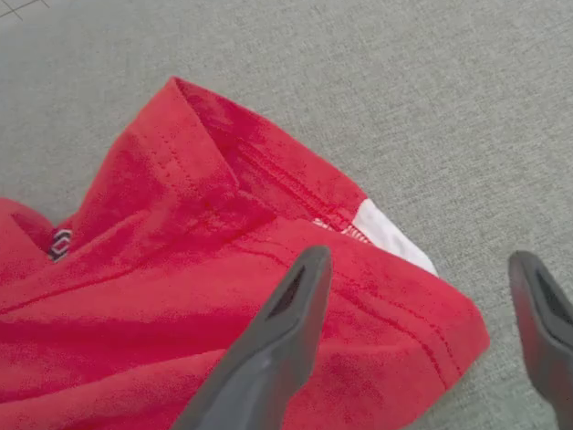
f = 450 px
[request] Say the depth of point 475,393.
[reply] Roughly 115 millimeters.
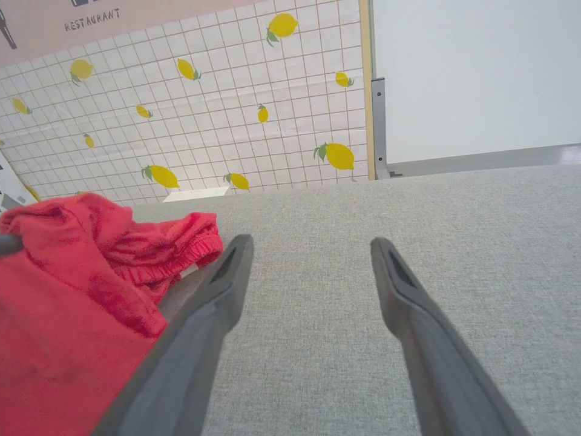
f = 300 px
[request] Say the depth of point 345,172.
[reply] Roughly 905 millimeters.
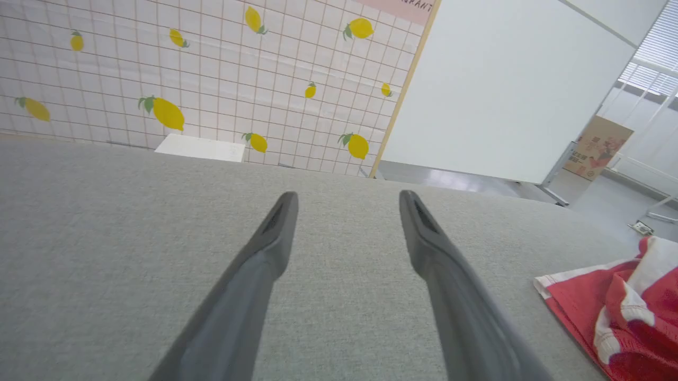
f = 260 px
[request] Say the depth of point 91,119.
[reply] Roughly 696 millimeters.
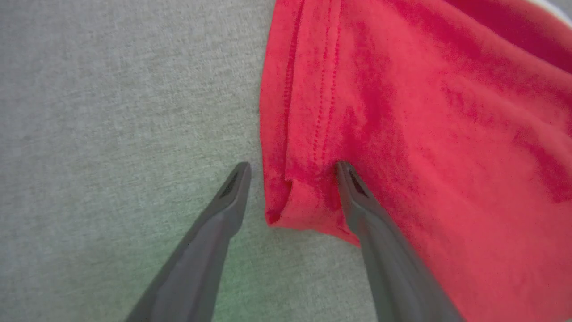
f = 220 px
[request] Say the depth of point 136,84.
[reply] Roughly 97 millimeters.
